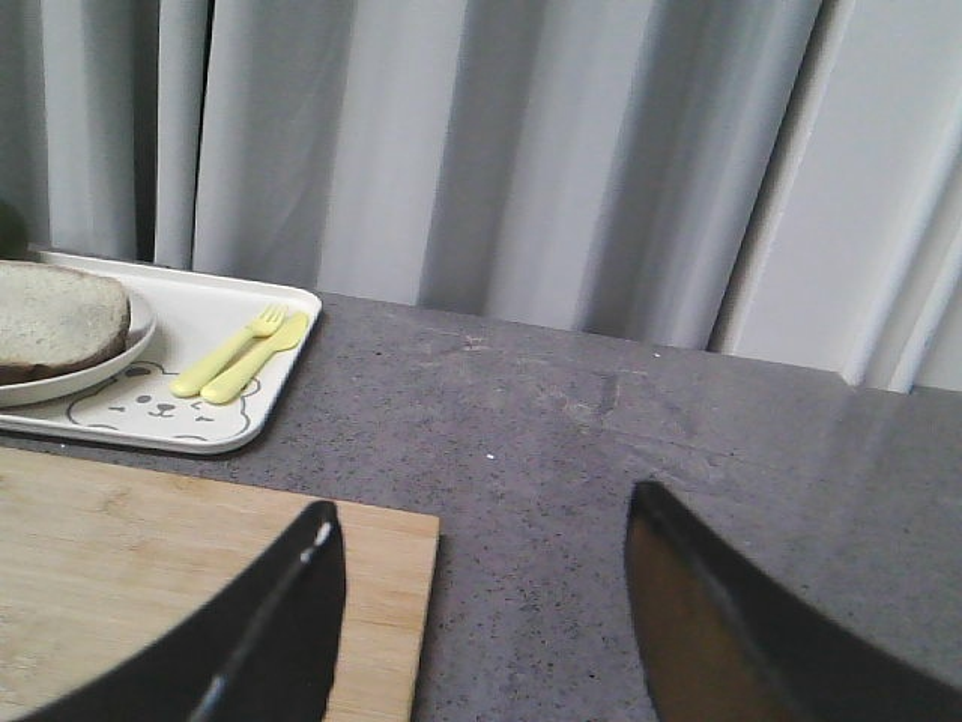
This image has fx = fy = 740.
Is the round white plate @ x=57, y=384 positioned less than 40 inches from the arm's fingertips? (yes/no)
yes

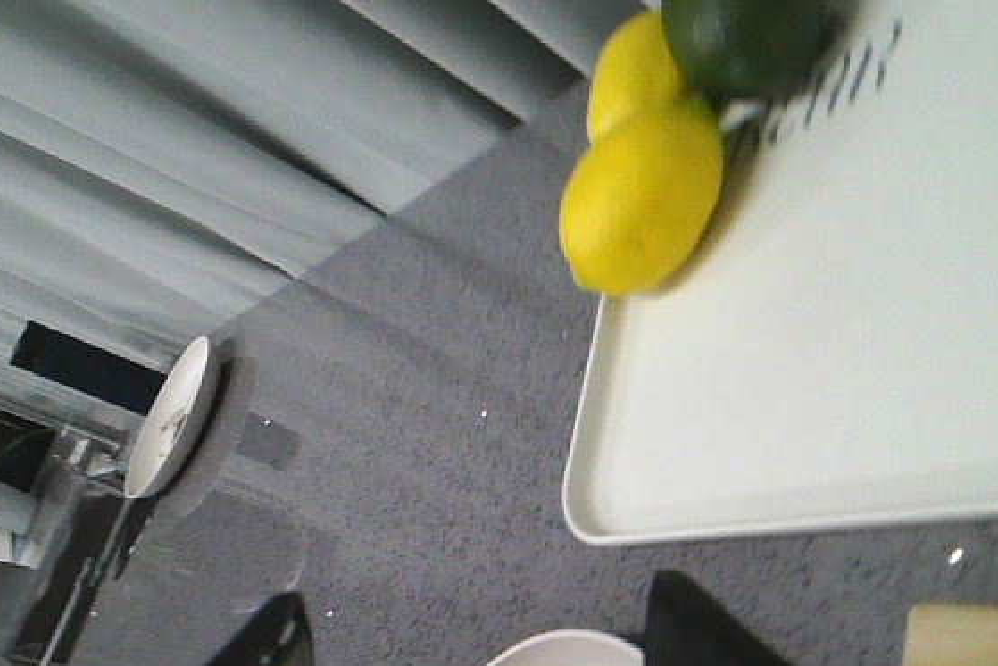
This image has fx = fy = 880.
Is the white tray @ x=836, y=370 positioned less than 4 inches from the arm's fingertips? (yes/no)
no

